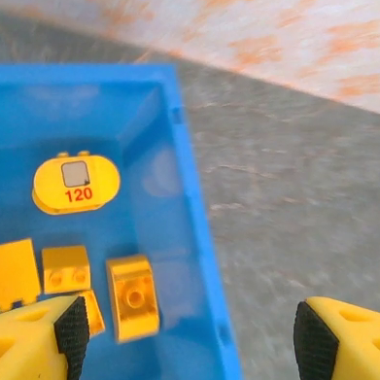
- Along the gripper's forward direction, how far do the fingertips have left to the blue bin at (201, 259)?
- 4.6 inches
